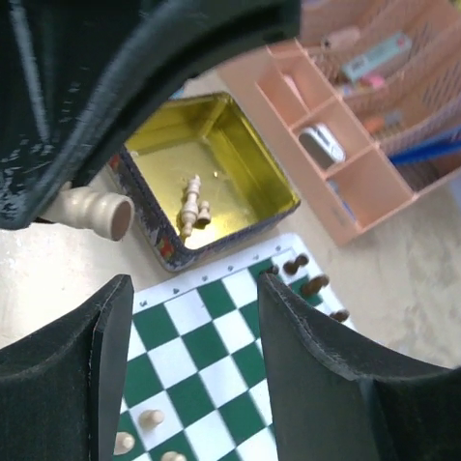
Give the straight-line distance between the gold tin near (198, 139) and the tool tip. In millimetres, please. 400
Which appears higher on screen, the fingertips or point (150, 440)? the fingertips
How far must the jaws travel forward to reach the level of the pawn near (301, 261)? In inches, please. 8
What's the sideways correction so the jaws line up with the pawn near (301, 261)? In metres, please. 0.12 to the right
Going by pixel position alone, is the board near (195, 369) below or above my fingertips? below
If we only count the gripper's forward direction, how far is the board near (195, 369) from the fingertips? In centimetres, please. 7
